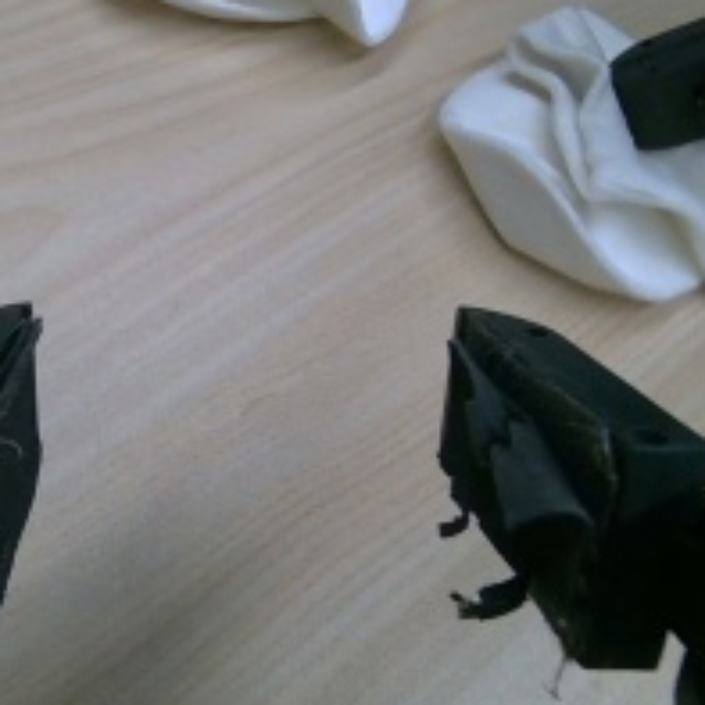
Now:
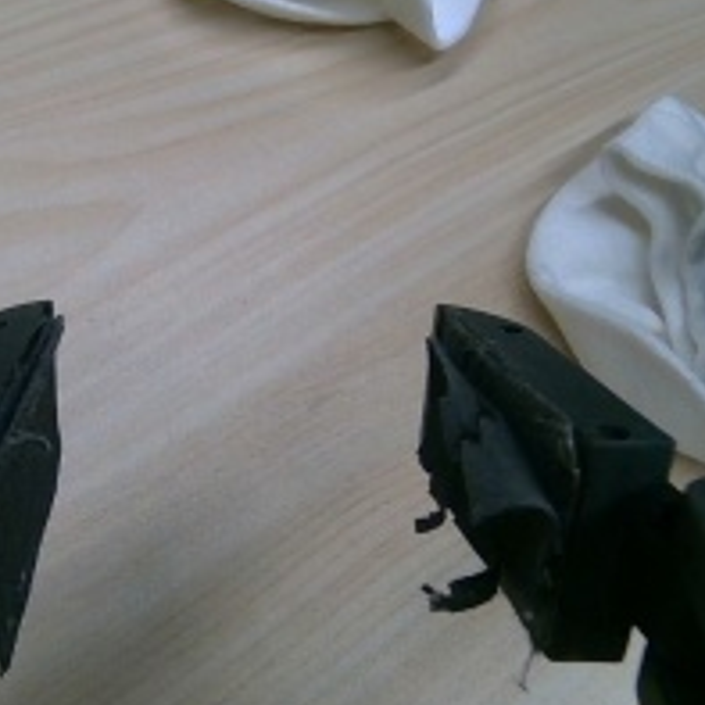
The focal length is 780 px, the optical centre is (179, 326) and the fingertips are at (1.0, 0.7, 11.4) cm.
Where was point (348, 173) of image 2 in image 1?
[281, 171]
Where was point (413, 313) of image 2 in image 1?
[349, 310]
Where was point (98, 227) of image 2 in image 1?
[25, 233]
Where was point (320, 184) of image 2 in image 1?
[252, 183]
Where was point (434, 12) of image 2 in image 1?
[363, 8]
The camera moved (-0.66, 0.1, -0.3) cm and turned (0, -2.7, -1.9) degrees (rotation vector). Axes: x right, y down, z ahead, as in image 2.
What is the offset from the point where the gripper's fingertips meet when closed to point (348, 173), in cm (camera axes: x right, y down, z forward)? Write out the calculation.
In image 1: (281, 171)
Lens distortion: small
Without the rotation = (281, 171) rotated by (0, 2.7, 1.9) degrees = (324, 174)
Parallax in x = 324 - 348 = -24 px
Pixels from centre = 324 - 179 = 145 px
Depth = (focal length * move right - pixels from centre * move ahead) / parallax = (780 * (-0.66) - 145 * (-0.3)) / (-24) = (-514.8 - (-43.5)) / (-24) = -471.3 / (-24) = 19.6 cm
Right of the camera = (x - centre x) * depth / focal length = (348 - 179) * 19.6 / 780 = 4.2 cm
Down from the camera = (y - centre y) * depth / focal length = (173 - 326) * 19.6 / 780 = -3.8 cm
Offset = (right, down, depth) - fingertips = (4.2, -3.8, 19.6) - (1.0, 0.7, 11.4) = (3.2, -4.5, 8.2) cm
Would closing now pinch that exact spot? no
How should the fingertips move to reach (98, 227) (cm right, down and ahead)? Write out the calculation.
In image 1: (25, 233)
Lens distortion: small
Without the rotation = (25, 233) rotated by (0, 2.7, 1.9) degrees = (66, 229)
Parallax in x = 66 - 98 = -32 px
Pixels from centre = 66 - 179 = -113 px
Depth = (focal length * move right - pixels from centre * move ahead) / parallax = (780 * (-0.66) - (-113) * (-0.3)) / (-32) = (-514.8 - 33.9) / (-32) = -548.7 / (-32) = 17.1 cm
Right of the camera = (x - centre x) * depth / focal length = (98 - 179) * 17.1 / 780 = -1.8 cm
Down from the camera = (y - centre y) * depth / focal length = (227 - 326) * 17.1 / 780 = -2.2 cm
Offset = (right, down, depth) - fingertips = (-1.8, -2.2, 17.1) - (1.0, 0.7, 11.4) = (-2.8, -2.9, 5.7) cm
Would closing now pinch that exact spot? no
